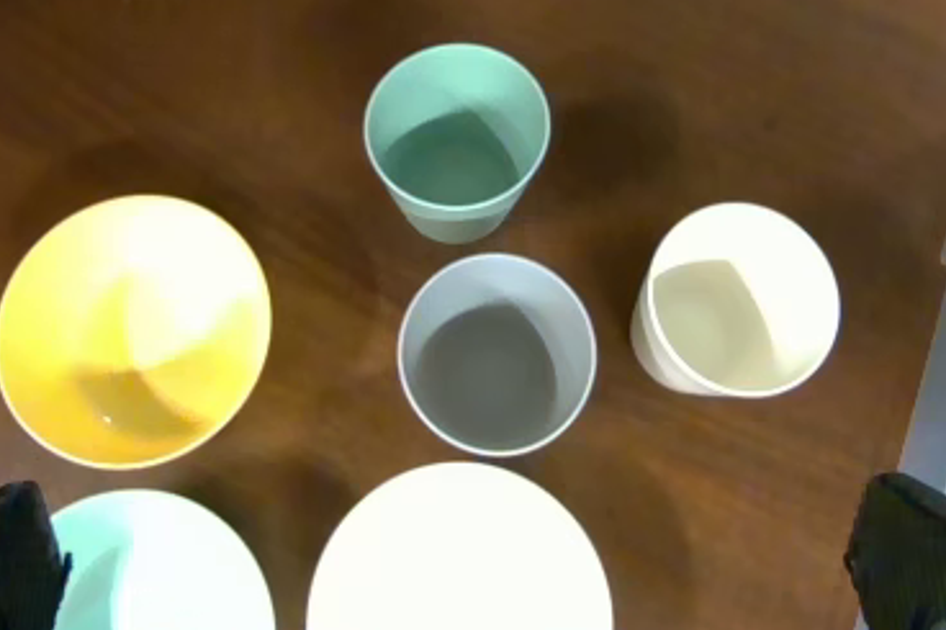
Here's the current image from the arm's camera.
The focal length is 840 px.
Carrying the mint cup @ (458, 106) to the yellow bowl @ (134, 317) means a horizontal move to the left in the frame.
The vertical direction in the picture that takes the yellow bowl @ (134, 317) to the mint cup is up.
